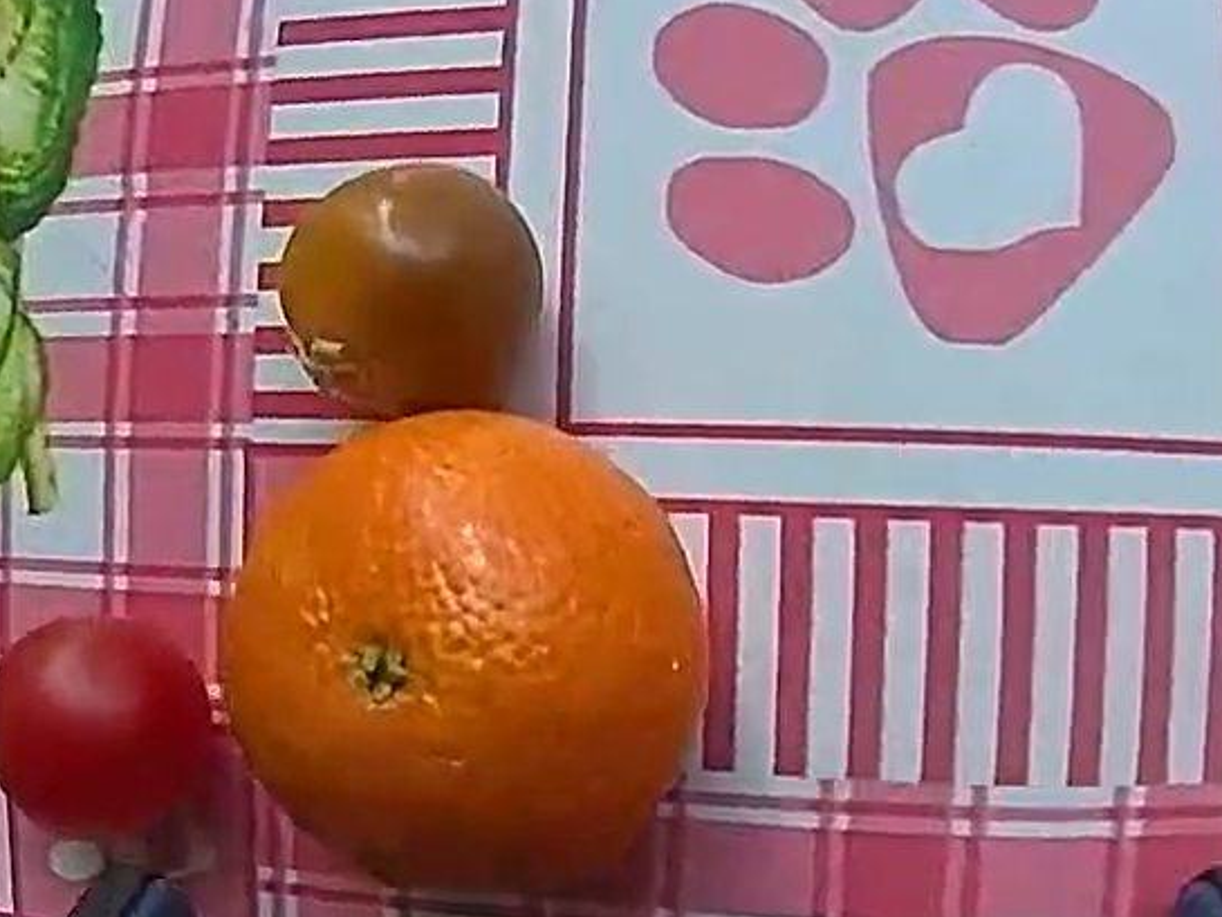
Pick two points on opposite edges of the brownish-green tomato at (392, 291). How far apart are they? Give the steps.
True size: about 2.3 cm
Edges: (276, 303), (540, 278)
Size in the image = sqrt((540 - 276)^2 + (303 - 278)^2) = 265 px
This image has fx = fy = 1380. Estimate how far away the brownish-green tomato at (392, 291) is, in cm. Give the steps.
Depth = focal length * true size / size in the image = 1380 * 2.3 / 265 = 12.0 cm
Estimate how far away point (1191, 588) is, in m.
0.119
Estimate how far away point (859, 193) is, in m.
0.122
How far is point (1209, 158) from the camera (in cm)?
11.8
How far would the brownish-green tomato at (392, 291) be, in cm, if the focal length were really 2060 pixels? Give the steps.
Depth = focal length * true size / size in the image = 2060 * 2.3 / 265 = 17.9 cm
